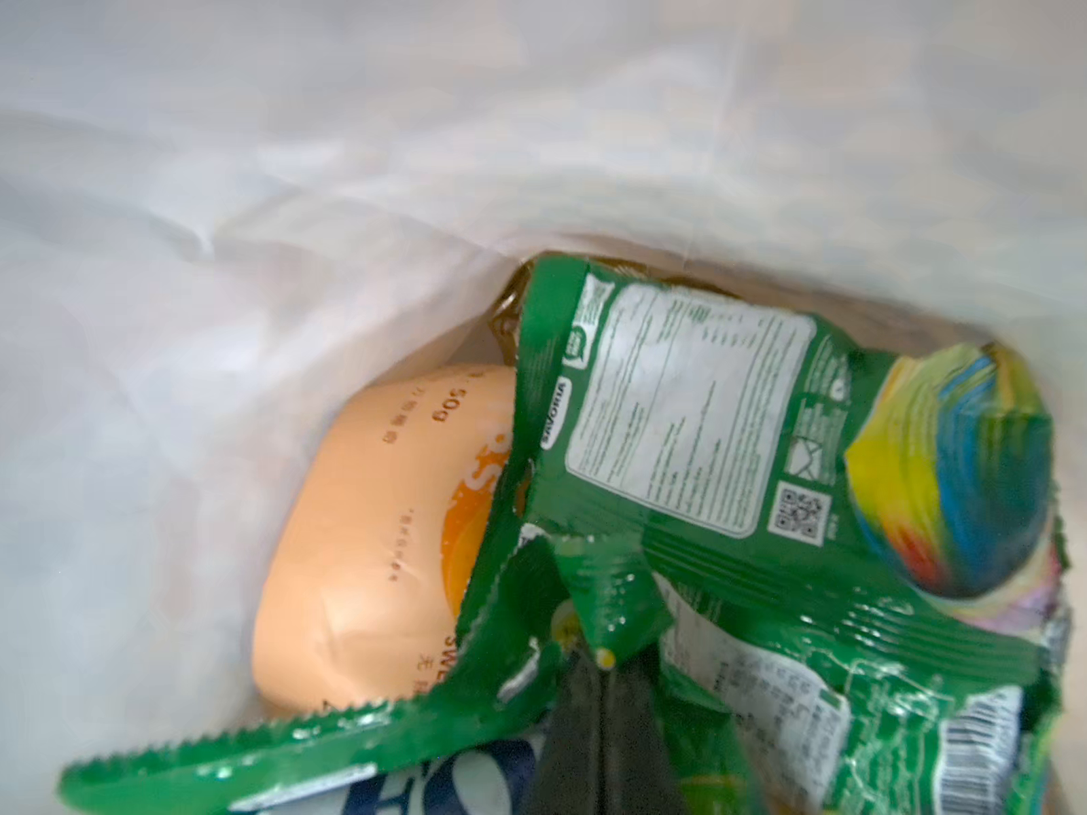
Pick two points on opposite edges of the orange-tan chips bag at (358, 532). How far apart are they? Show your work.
Physical size ≈ 5.9 cm
Edges: (289, 514), (473, 563)
Size in pixels = √((473 − 289)² + (563 − 514)²) = 190 px
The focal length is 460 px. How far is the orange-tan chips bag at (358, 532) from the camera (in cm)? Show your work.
Distance = focal length × physical size ÷ size in pixels = 460 × 5.9 ÷ 190 = 14.3 cm
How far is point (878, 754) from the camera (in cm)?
10.0
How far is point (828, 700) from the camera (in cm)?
10.3
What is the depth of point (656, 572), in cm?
12.0
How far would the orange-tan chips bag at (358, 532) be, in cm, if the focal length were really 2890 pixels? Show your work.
Distance = focal length × physical size ÷ size in pixels = 2890 × 5.9 ÷ 190 = 89.7 cm
